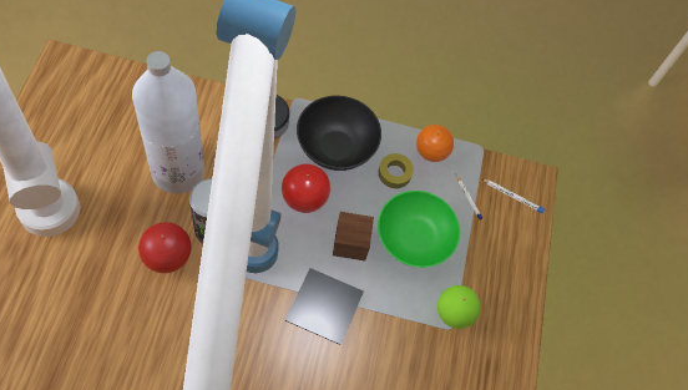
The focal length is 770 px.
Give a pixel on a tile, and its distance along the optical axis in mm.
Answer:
(324, 305), 1220 mm

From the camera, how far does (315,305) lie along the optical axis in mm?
1219

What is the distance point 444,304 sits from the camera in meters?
1.19

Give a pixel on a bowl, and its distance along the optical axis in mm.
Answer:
[419, 228], 1298 mm

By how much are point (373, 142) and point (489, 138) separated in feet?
3.36

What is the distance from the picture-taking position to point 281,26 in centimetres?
70.5

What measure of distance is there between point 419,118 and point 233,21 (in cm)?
161.0

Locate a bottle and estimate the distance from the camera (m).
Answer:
(170, 125), 1.098 m

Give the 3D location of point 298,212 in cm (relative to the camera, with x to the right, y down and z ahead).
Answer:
(-7.6, 2.9, 129.3)

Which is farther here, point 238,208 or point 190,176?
point 190,176

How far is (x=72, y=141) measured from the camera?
51.66 inches

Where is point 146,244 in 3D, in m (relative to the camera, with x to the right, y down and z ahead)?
(-0.297, 0.074, 1.173)

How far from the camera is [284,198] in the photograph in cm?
125.9

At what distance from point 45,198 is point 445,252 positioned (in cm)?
62.2

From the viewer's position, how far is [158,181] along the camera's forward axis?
49.78 inches

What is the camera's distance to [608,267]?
83.80 inches

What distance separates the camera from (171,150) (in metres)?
1.16

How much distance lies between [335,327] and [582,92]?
4.952 feet
